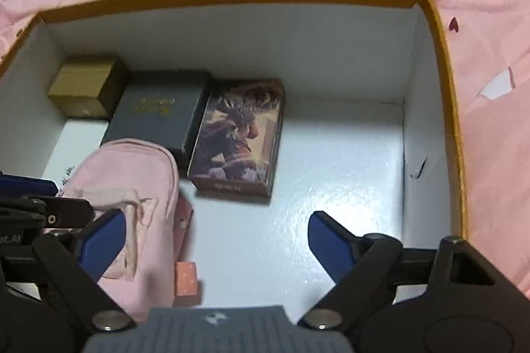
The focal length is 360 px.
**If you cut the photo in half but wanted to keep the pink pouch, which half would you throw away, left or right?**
right

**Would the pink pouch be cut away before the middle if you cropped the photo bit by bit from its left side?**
yes

